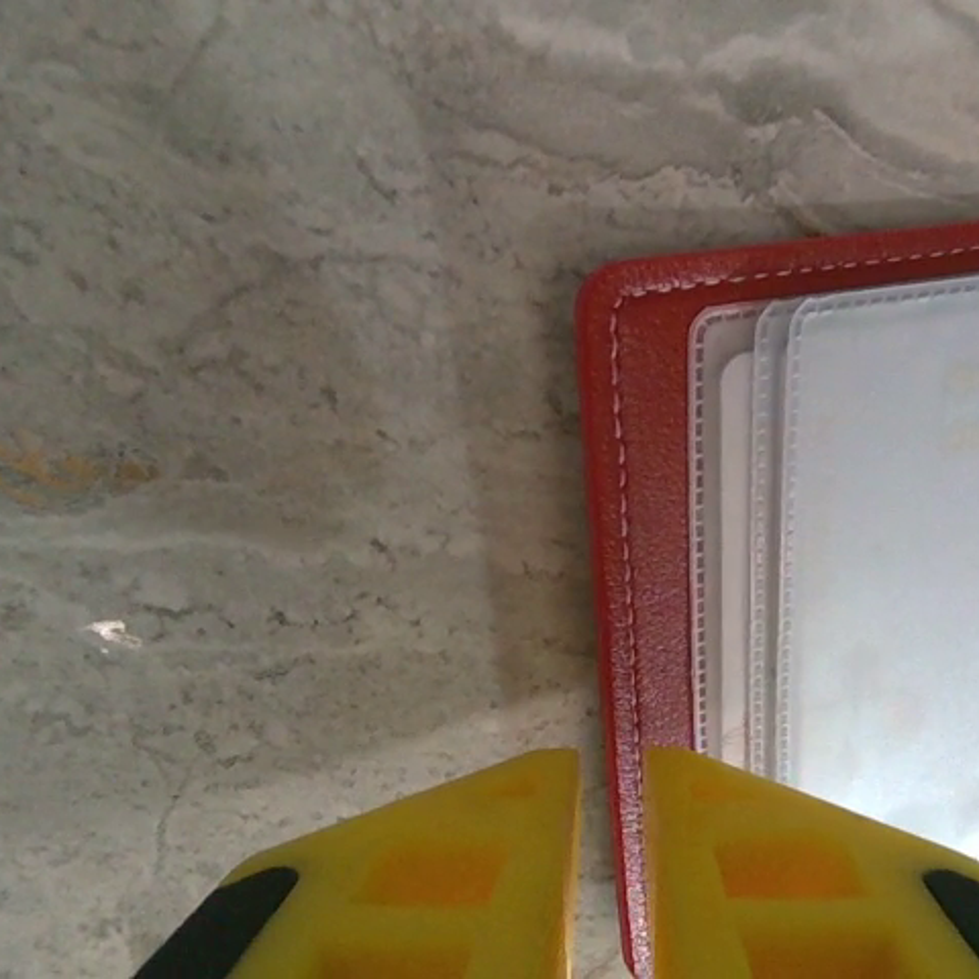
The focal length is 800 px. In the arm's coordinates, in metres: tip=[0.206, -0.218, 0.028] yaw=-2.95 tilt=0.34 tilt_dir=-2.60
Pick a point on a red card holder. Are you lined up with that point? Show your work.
Red card holder: at (637, 306)
Spot straight below the gripper: (571, 711)
Gap right in the image ~ 0.007 m
Gap up in the image ~ 0.054 m
Image right, in the arm's axes = (cos(yaw), sin(yaw)) = (cos(-2.95), sin(-2.95)) = (-0.982, -0.190)
Image up, in the arm's axes = (-sin(yaw), cos(yaw)) = (0.190, -0.982)
Move = gap right * image right + gap up * image up = 0.007 * (-0.982, -0.190) + 0.054 * (0.190, -0.982) = (0.003, -0.054) m
Goal = tip + move = (0.206, -0.218) + (0.003, -0.054) = (0.209, -0.272) m
Length of the move = sqrt(0.003**2 + (-0.054)**2) = 0.054 m
Lined up (within 0.02 m)? 0.054 >= 0.02, so no
